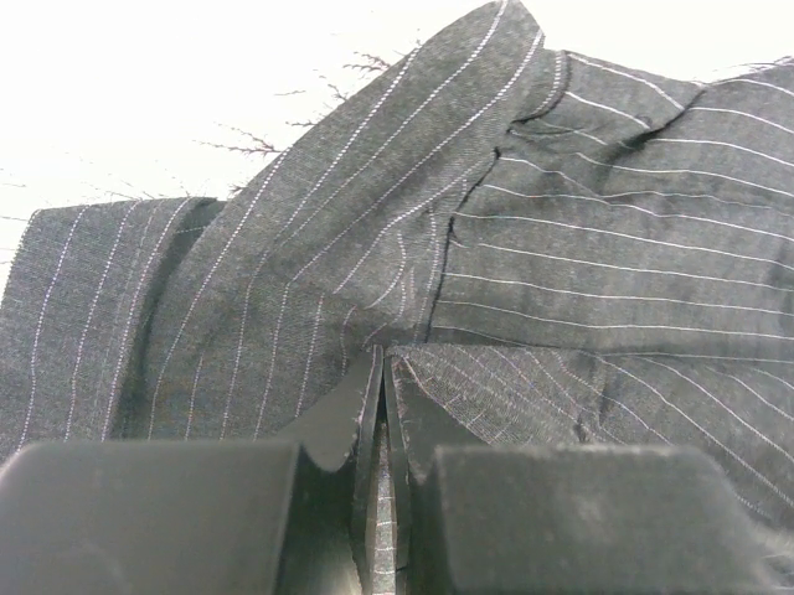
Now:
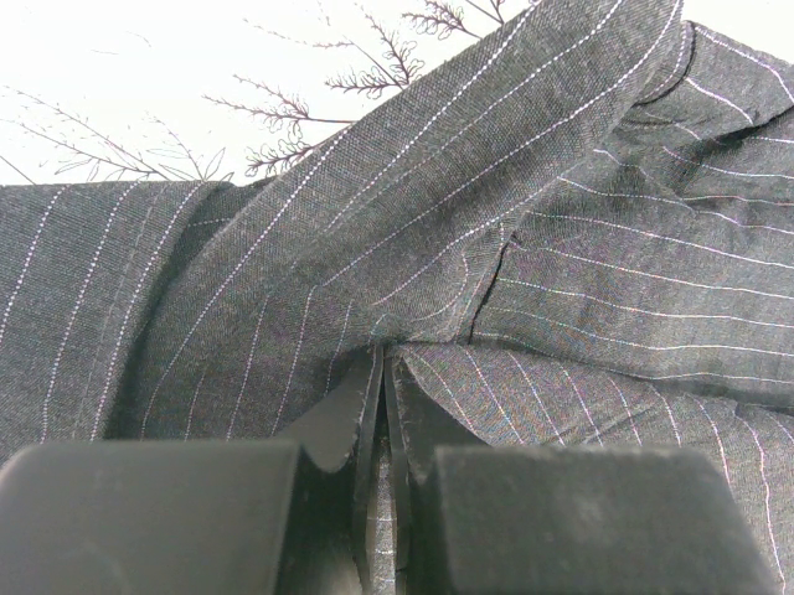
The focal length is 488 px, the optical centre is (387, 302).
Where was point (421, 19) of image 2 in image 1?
[358, 68]
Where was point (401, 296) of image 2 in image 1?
[353, 281]
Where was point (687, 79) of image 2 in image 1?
[568, 93]
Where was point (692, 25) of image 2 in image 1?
[566, 53]
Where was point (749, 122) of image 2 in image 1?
[645, 126]
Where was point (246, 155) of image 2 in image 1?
[227, 183]
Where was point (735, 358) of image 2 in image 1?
[682, 338]
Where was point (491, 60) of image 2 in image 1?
[394, 84]
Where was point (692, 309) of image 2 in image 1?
[624, 291]
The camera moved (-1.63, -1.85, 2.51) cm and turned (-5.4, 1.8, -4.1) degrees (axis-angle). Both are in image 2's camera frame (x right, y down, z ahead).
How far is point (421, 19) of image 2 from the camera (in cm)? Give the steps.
Same point in image 1: (358, 68)
Lens distortion: small
Corrected for the turn = (358, 68) rotated by (5.4, -1.8, 4.1) degrees = (360, 6)
Disparity in x = 360 - 421 = -61 px
Pixels from centre = 360 - 387 = -27 px
Depth = (focal length × move right - pixels from centre × move ahead) / disparity = (488 × (-1.63) - (-27) × 2.51) / (-61) = (-795.44 - (-67.77)) / (-61) = -727.67 / (-61) = 11.9 cm
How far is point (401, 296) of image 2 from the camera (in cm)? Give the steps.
Same point in image 1: (353, 281)
Lens distortion: small
Corrected for the turn = (353, 281) rotated by (5.4, -1.8, 4.1) degrees = (340, 232)
Disparity in y = 232 - 296 = -64 px
Pixels from centre = 232 - 302 = -70 px
Depth = (focal length × move down - pixels from centre × move ahead) / disparity = (488 × (-1.85) - (-70) × 2.51) / (-64) = (-902.8 - (-175.7)) / (-64) = -727.1 / (-64) = 11.4 cm
